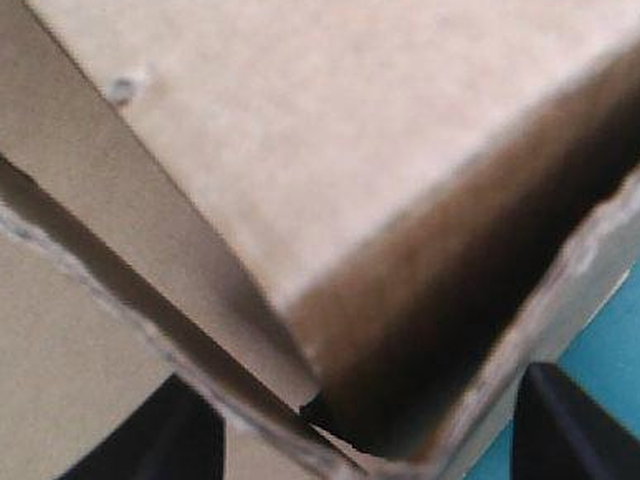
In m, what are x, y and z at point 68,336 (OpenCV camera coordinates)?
(-0.093, 0.036, 0.310)

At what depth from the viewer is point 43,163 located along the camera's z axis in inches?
12.82

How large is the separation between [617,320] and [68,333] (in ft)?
0.638

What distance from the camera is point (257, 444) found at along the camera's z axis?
281 mm

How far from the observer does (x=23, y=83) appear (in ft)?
1.096

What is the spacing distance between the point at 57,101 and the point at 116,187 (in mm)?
46

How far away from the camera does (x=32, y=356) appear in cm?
31.3

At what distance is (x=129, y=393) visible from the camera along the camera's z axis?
30.0cm

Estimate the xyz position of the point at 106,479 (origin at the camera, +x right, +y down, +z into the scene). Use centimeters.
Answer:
(-2.2, 2.5, 8.8)

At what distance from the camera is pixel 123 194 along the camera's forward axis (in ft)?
1.028

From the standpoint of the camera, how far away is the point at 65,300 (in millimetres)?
312

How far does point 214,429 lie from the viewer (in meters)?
0.115

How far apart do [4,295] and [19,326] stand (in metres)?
0.014

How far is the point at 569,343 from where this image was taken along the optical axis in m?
0.255

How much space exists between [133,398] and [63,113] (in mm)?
115

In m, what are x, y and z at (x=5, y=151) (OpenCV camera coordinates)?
(-0.125, -0.035, 0.331)
